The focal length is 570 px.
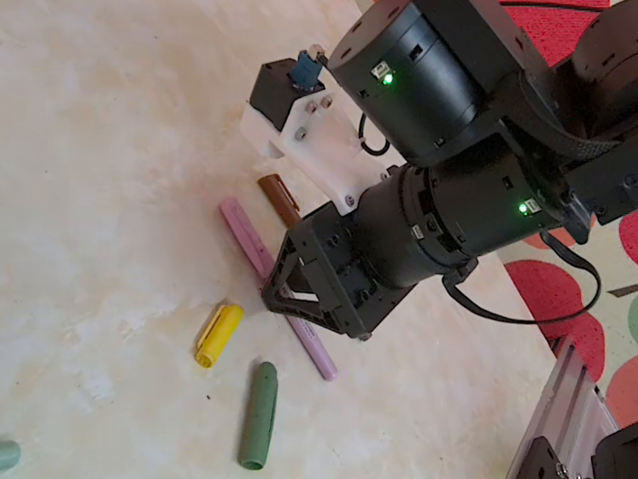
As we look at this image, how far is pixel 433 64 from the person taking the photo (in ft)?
0.73

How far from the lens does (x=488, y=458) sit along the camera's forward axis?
1.644ft

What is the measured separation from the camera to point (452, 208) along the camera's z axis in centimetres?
27.1

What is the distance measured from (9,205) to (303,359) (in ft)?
0.65

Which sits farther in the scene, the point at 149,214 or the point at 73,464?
the point at 149,214

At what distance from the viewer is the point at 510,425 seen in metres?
0.55

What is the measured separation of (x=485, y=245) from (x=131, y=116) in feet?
0.80

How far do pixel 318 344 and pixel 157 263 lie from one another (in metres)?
0.12

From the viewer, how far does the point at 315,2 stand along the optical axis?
64.1 cm

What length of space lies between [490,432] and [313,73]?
1.176 feet

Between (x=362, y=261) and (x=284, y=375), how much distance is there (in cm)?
10.6

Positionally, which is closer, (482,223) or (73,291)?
(482,223)

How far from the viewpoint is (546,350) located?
0.67m

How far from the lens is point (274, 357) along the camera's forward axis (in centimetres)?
38.1

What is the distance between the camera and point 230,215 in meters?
0.40

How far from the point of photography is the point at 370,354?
17.68 inches

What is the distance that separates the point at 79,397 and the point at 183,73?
0.24 meters

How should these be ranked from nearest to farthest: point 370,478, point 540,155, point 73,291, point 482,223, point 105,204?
1. point 540,155
2. point 482,223
3. point 73,291
4. point 105,204
5. point 370,478

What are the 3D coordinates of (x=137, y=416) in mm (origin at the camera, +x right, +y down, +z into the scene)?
(-90, 83, 303)

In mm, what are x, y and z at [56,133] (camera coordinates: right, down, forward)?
(-149, -58, 339)

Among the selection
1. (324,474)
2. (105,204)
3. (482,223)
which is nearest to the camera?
(482,223)

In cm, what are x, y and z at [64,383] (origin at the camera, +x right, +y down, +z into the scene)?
(-11.9, 6.3, 28.5)

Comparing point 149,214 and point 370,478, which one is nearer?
point 149,214
